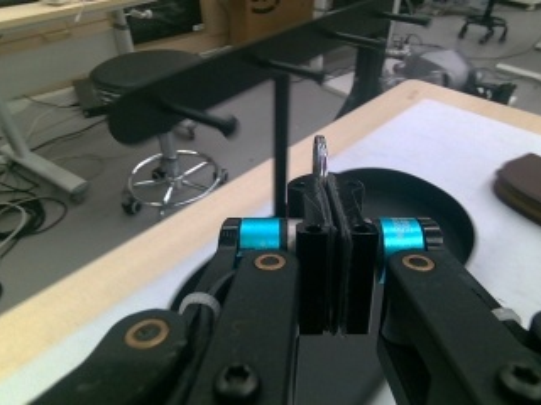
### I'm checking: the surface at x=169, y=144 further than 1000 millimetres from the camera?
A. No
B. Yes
B.

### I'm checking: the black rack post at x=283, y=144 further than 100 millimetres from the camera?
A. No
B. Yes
B.

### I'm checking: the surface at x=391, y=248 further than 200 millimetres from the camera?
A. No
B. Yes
A.

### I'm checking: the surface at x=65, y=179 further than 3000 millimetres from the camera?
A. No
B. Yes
A.

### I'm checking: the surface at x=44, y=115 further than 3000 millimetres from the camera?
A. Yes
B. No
B.

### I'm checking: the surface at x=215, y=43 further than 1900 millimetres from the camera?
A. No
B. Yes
B.

